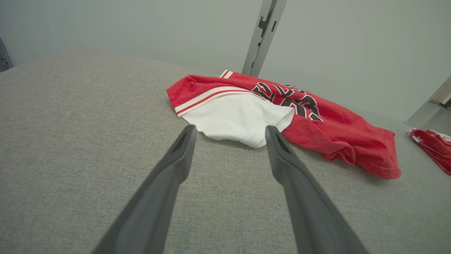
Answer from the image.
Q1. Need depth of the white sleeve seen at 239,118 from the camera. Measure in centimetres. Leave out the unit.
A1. 24.4

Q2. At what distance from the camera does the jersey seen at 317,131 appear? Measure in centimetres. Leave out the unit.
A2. 24.3

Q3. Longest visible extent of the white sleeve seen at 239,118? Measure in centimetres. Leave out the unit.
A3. 13.5

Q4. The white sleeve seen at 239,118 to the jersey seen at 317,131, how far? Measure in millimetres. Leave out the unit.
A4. 112

